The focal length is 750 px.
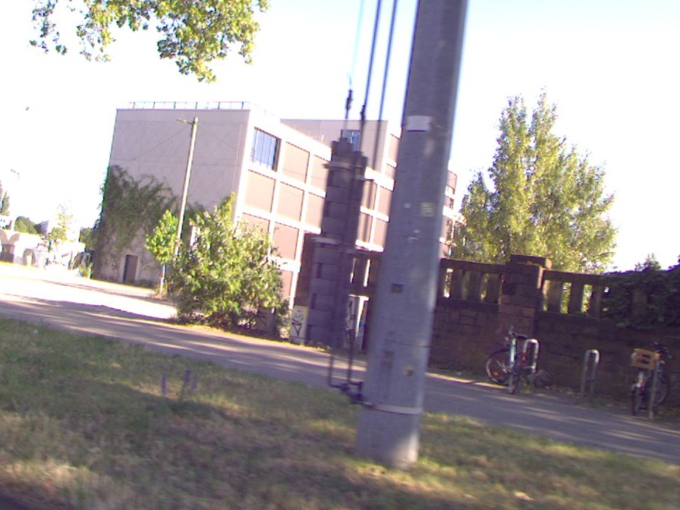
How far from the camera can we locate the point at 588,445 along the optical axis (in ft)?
27.1

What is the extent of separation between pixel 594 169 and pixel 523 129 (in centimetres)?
292

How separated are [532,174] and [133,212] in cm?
4270

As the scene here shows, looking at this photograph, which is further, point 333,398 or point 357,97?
point 333,398

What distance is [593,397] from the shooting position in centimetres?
1287

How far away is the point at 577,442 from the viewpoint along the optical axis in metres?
8.58

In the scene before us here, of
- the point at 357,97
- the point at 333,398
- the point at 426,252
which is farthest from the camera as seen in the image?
the point at 333,398

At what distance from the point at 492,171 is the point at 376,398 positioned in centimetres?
2340

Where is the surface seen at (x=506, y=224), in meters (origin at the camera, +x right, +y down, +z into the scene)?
(5.78, -1.03, 26.40)

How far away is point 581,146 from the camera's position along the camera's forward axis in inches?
1139

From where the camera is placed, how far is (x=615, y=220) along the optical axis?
26358mm

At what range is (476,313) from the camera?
1520cm

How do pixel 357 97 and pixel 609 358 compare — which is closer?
pixel 357 97

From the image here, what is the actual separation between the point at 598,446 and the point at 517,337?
613cm

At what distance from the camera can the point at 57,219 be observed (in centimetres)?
5906

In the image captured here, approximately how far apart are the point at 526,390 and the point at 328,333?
7.83 meters

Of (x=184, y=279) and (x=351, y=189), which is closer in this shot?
(x=351, y=189)

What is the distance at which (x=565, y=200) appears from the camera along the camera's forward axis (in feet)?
92.0

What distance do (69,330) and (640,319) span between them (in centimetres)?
1007

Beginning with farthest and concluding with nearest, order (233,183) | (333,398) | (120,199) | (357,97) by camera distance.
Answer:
(120,199) → (233,183) → (333,398) → (357,97)

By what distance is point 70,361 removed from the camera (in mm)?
8171

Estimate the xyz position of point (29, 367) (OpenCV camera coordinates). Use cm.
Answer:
(-327, 114, 771)

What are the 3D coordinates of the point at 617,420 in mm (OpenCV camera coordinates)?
(4035, 2329, 11085)
